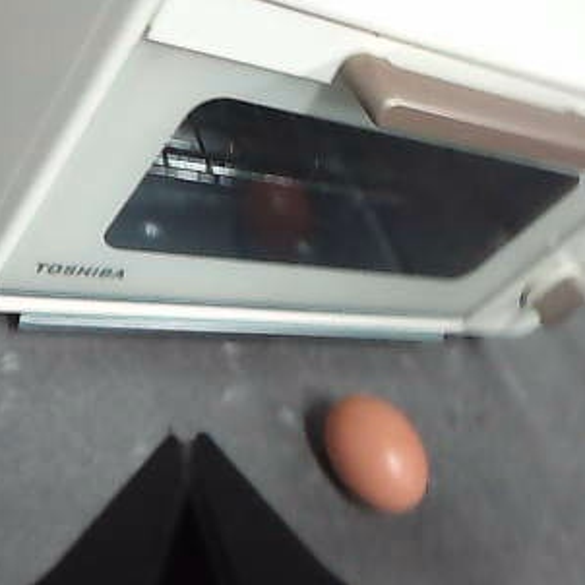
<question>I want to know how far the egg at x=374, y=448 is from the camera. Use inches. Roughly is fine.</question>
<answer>Along the camera's viewing axis, the egg at x=374, y=448 is 17 in out.</answer>
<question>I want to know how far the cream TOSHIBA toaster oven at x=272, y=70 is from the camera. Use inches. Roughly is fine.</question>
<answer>Along the camera's viewing axis, the cream TOSHIBA toaster oven at x=272, y=70 is 12 in out.</answer>
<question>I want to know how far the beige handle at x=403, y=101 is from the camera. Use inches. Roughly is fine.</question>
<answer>Along the camera's viewing axis, the beige handle at x=403, y=101 is 11 in out.</answer>
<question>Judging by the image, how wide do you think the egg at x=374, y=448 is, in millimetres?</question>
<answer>The egg at x=374, y=448 is approximately 46 mm in width.</answer>
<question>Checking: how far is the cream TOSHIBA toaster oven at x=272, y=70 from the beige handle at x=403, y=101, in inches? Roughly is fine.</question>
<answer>The vector from the cream TOSHIBA toaster oven at x=272, y=70 to the beige handle at x=403, y=101 has a length of 2 in.</answer>
